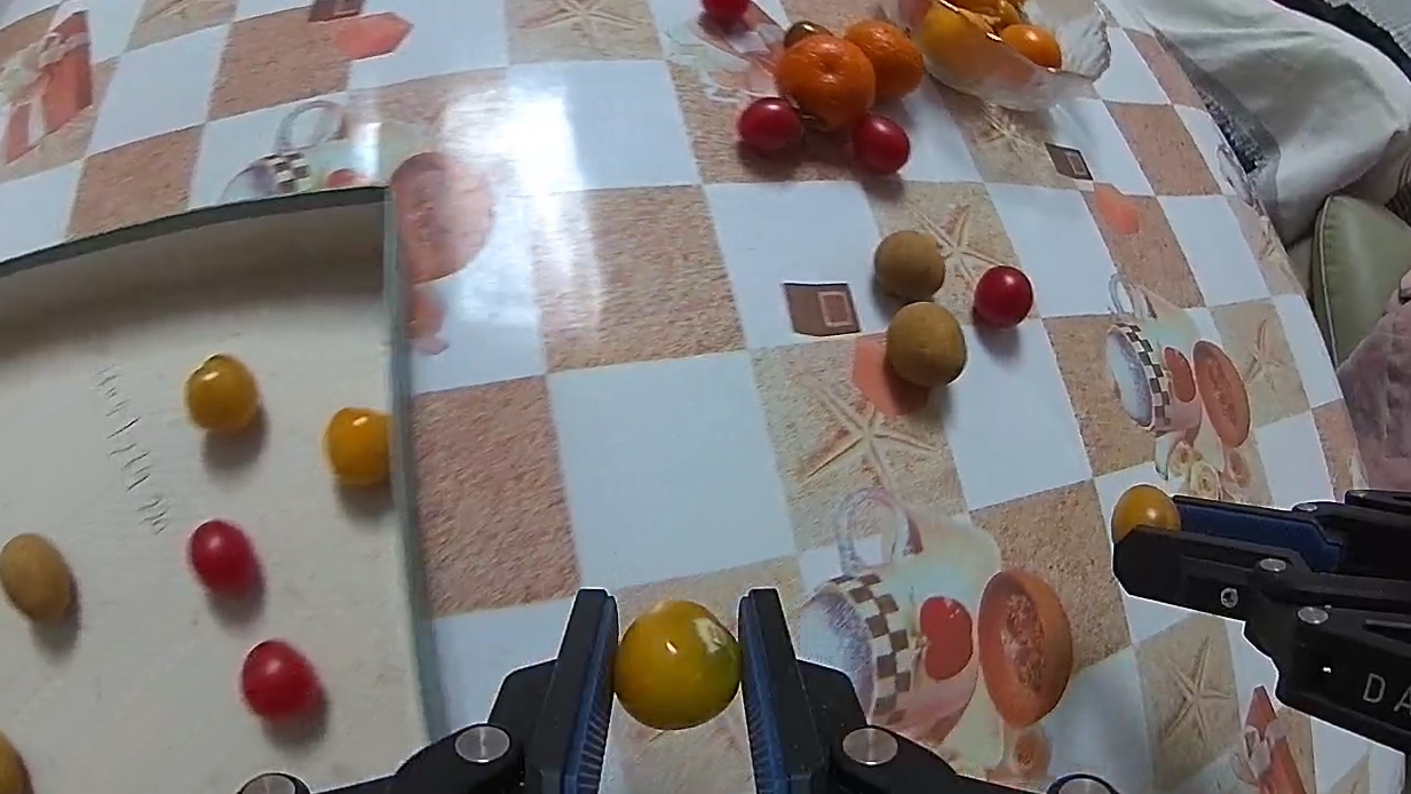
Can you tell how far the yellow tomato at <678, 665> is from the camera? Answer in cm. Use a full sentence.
In this image, the depth of the yellow tomato at <678, 665> is roughly 10.7 centimetres.
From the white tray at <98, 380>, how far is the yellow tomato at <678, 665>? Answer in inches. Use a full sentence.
The segment joining the white tray at <98, 380> and the yellow tomato at <678, 665> has a length of 8.2 inches.
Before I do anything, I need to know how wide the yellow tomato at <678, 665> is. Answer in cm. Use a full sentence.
The yellow tomato at <678, 665> has a width of 2.1 centimetres.
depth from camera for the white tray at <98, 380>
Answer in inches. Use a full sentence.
Looking through the camera, the white tray at <98, 380> is about 6.8 inches away.
